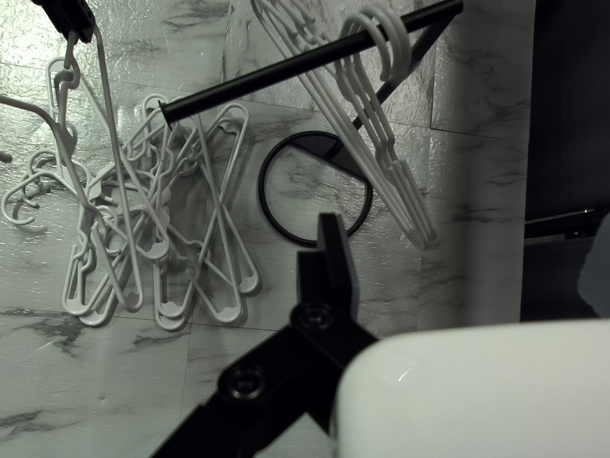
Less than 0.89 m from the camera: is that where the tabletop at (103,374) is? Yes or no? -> yes
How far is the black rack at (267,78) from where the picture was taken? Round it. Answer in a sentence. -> I'd estimate 0.27 m.
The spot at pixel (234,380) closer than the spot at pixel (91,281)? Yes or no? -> yes
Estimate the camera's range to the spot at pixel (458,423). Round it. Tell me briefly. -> Roughly 0.06 m.
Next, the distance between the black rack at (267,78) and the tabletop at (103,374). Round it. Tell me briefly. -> Around 0.45 m, point to point.
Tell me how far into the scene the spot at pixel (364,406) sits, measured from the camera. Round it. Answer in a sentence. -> It's about 0.07 m away.
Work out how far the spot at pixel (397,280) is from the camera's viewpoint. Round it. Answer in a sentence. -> The depth is 0.64 m.
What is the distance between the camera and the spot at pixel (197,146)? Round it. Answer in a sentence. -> The depth is 0.59 m.
